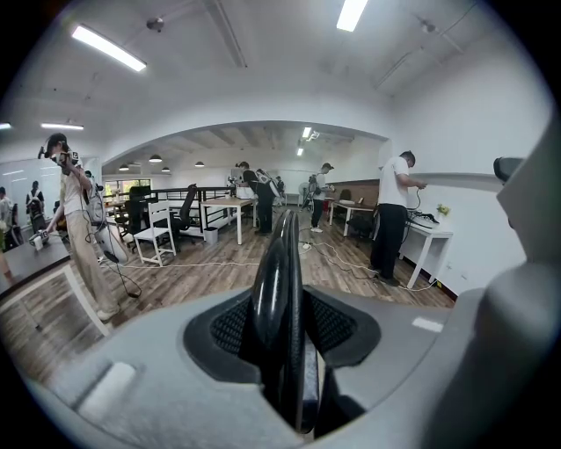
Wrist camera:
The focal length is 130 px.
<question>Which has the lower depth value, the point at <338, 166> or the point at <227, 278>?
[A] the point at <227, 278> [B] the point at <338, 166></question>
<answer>A</answer>
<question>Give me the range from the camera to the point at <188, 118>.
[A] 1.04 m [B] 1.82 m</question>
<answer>B</answer>
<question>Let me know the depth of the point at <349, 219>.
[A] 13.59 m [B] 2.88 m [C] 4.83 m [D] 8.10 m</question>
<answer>B</answer>
